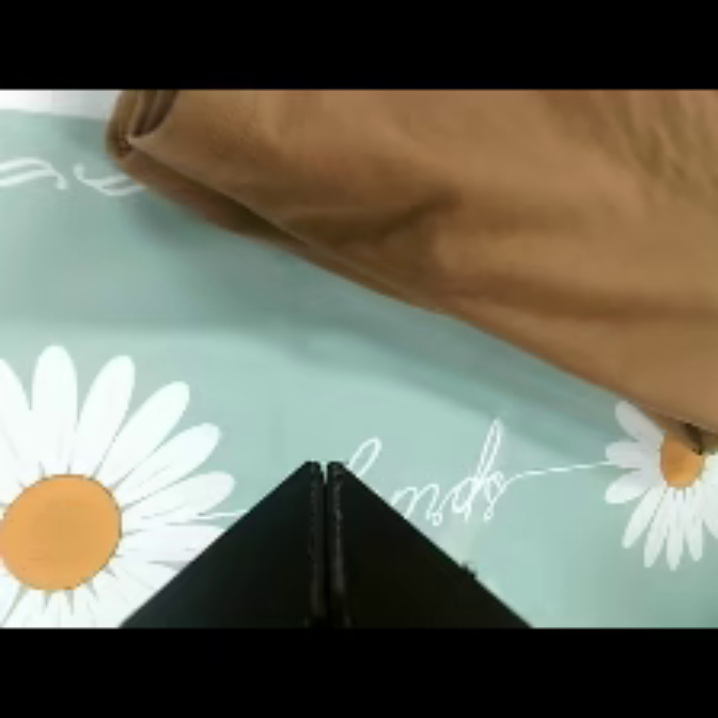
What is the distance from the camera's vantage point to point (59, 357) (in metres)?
0.25

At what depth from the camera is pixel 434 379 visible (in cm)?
32.1

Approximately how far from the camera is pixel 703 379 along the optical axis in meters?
0.37

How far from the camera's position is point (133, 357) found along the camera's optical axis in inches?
10.24

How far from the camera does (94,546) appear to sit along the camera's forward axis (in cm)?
25.6

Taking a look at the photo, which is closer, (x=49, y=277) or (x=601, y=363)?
(x=49, y=277)

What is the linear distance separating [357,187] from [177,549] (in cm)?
14.5

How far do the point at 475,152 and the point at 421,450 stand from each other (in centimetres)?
12.3

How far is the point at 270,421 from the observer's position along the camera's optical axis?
0.29 meters

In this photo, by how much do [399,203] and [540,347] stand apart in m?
0.09

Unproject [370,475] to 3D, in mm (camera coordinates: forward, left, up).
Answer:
(308, -14, -42)

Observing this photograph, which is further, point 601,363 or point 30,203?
point 601,363

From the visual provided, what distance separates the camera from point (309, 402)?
0.962ft

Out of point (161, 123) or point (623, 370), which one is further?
point (623, 370)

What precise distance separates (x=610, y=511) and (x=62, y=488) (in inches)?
10.23

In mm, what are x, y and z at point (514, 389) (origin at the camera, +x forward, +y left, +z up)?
(343, -80, -8)

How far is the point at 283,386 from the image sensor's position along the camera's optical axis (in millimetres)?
288

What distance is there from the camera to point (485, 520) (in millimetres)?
339

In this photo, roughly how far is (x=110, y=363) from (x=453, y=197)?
0.14 meters

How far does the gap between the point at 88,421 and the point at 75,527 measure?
0.04 metres

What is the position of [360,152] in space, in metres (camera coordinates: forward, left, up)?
(0.280, -0.009, 0.080)
